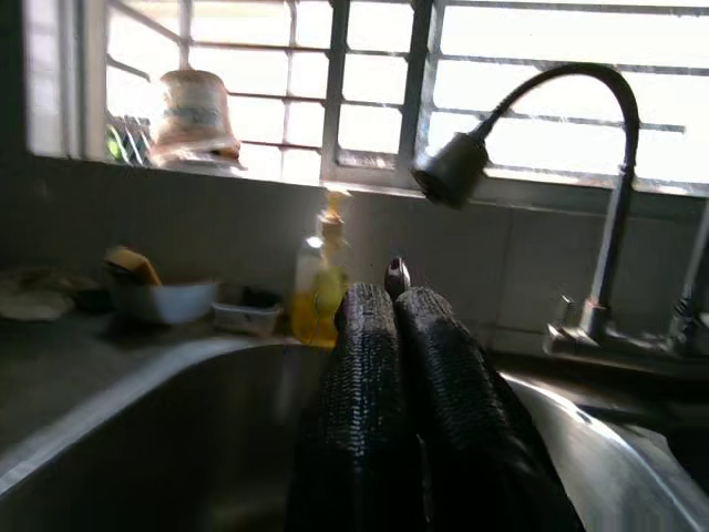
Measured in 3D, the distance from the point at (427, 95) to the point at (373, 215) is 0.202 metres.
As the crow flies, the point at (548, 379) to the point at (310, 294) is 0.291 metres.
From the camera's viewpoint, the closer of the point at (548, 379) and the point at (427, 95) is the point at (548, 379).
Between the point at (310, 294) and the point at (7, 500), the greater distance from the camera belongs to the point at (310, 294).
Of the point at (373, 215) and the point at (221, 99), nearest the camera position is the point at (373, 215).
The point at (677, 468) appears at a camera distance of 0.361 metres.
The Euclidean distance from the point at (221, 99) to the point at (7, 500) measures 0.682 metres.
